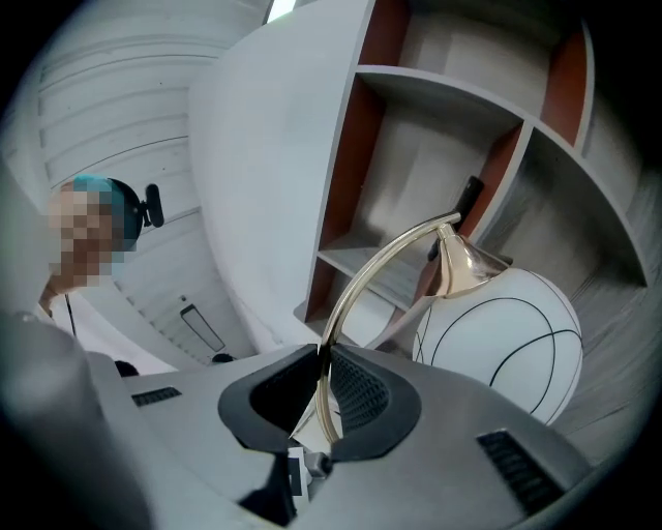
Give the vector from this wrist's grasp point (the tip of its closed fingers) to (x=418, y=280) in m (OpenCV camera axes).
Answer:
(0.192, -0.020, 0.197)

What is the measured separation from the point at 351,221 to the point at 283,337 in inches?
49.18

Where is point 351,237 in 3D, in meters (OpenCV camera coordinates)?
(0.050, -0.066, 0.376)

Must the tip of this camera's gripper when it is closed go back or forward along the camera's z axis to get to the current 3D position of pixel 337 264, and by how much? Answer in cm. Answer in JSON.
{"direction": "forward", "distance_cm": 19.1}

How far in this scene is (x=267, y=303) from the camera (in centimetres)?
108.8

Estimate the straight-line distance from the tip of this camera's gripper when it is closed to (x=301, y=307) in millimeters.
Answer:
464

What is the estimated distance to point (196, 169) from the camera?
93.2cm

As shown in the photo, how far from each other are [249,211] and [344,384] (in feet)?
2.537

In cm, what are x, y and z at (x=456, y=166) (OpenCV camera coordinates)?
(22.3, -17.4, 20.5)

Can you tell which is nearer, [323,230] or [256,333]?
[323,230]

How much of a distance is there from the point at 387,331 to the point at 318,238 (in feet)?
0.814

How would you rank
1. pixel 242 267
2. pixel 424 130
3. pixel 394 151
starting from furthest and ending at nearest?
pixel 242 267 → pixel 394 151 → pixel 424 130

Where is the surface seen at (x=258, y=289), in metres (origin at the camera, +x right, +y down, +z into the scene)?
(-0.524, 0.180, 1.066)

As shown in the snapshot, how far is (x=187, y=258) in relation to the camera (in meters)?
1.403

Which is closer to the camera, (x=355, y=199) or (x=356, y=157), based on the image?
(x=356, y=157)

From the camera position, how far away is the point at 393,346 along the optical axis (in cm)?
49.6

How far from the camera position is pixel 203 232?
1437 millimetres

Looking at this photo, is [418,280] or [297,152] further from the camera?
[297,152]

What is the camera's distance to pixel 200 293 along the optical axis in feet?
5.663

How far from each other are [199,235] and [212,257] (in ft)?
1.128

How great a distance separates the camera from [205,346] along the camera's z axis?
207.4 centimetres

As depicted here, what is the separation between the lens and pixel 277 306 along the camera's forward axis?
3.251 feet

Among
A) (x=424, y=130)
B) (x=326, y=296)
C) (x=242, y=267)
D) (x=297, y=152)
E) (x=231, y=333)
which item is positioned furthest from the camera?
(x=231, y=333)

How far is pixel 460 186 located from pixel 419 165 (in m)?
0.087

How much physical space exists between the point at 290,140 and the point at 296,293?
0.624 metres

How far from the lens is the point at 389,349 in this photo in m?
0.488

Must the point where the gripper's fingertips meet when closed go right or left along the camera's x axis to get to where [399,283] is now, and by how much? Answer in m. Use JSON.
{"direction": "right", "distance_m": 0.141}
